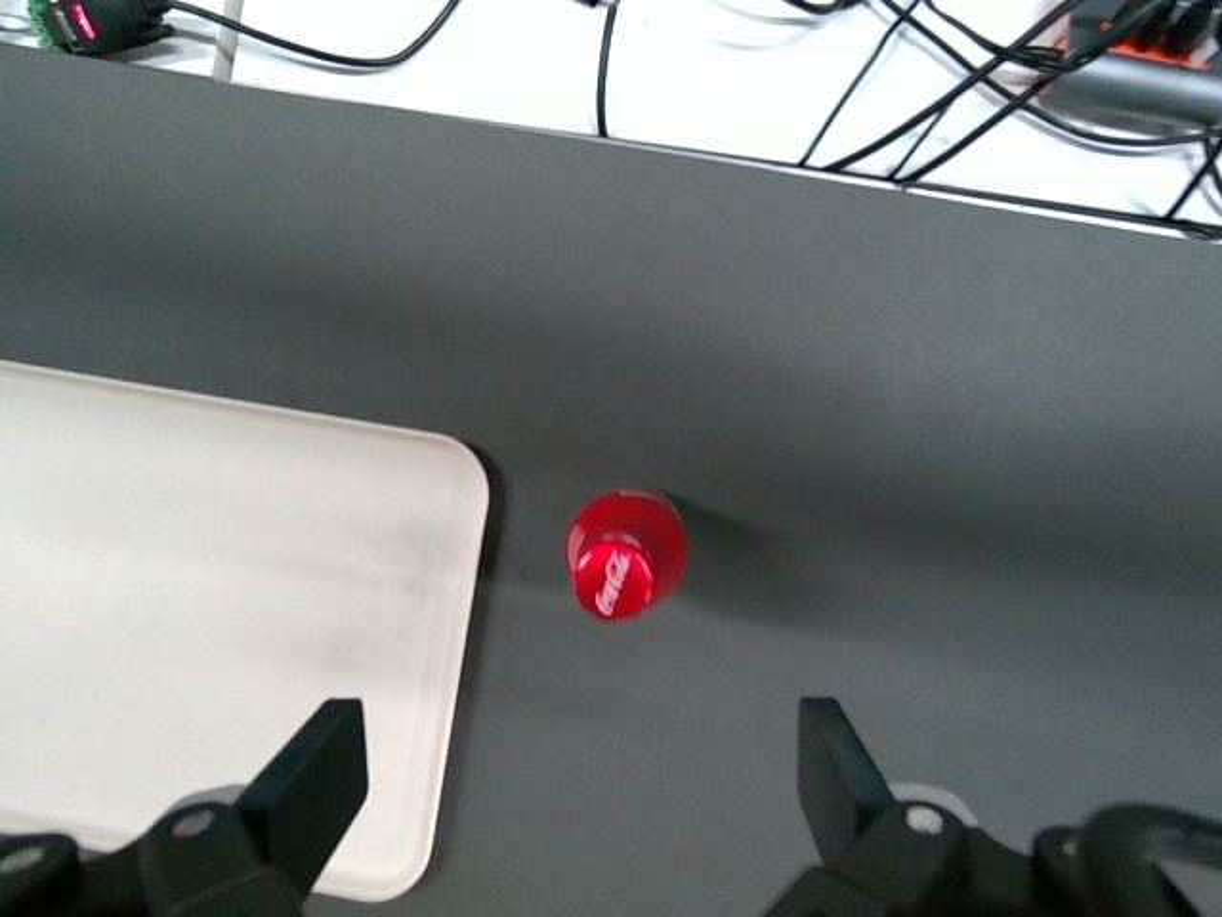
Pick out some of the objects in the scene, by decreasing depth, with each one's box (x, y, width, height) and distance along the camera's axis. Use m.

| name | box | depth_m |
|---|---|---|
| white tray | [0, 361, 489, 539] | 0.425 |
| red Coca-Cola bottle | [567, 489, 120, 132] | 0.235 |

